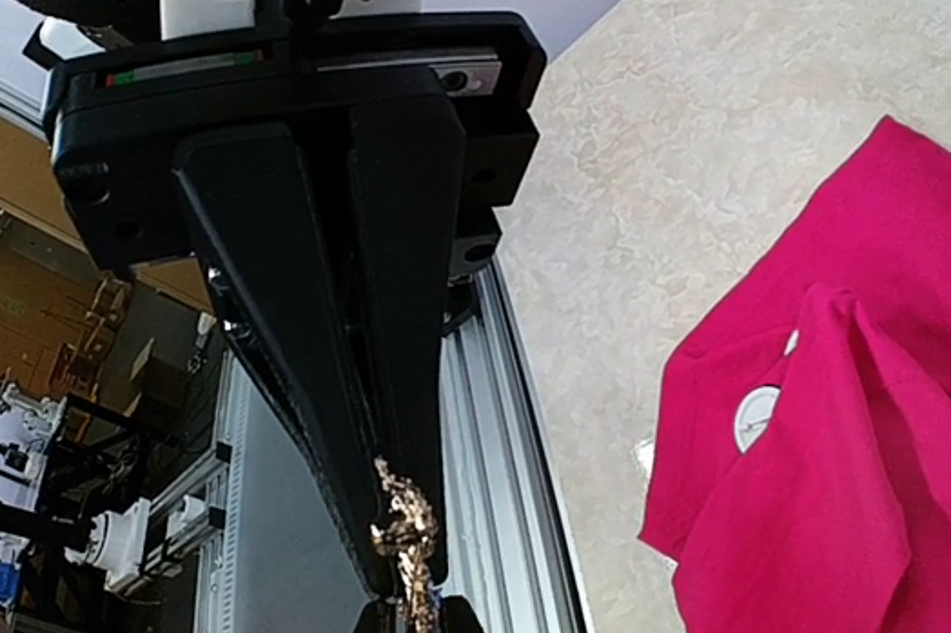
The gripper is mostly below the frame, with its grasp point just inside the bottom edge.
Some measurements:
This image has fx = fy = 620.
In camera coordinates, the garment located at (823, 541) has a depth of 21 centimeters.
From the hand's current position, the garment located at (823, 541) is to the right.
